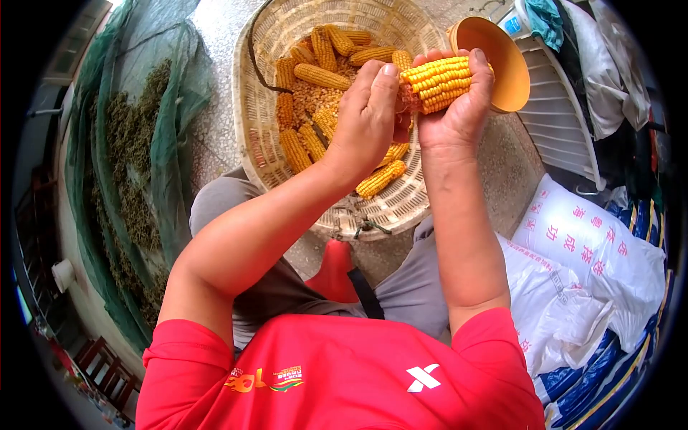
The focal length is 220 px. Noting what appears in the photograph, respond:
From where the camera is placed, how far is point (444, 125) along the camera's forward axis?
0.190 meters

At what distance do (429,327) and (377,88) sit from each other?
36.2cm

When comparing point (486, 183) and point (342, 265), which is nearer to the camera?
point (342, 265)

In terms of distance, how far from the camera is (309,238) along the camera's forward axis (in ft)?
2.486

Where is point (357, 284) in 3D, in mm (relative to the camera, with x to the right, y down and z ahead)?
(25, 143, 467)

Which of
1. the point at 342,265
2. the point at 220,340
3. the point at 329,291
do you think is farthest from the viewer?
the point at 342,265

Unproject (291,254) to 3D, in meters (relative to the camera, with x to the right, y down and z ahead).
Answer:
(-0.198, 0.130, 0.771)

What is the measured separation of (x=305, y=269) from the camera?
78.3 centimetres

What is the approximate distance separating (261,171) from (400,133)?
29.8 cm

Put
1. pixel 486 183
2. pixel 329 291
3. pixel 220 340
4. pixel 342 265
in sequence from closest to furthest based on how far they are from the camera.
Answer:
pixel 220 340 < pixel 329 291 < pixel 342 265 < pixel 486 183

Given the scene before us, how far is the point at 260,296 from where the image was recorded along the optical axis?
1.008 feet

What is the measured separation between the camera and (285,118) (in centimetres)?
51.8

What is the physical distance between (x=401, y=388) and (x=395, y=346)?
0.215 feet

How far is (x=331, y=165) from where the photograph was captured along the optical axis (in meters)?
0.200

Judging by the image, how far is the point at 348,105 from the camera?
18.3cm

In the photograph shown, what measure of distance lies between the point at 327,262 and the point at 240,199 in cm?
42.1

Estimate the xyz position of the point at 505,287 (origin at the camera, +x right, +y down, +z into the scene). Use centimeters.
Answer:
(21.5, 9.3, 22.9)

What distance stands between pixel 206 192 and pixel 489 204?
0.959 metres

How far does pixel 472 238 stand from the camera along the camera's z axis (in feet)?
0.704

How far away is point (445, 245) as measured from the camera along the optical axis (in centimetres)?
24.2

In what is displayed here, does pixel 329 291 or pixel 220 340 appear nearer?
pixel 220 340

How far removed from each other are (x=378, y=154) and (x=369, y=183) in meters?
0.384
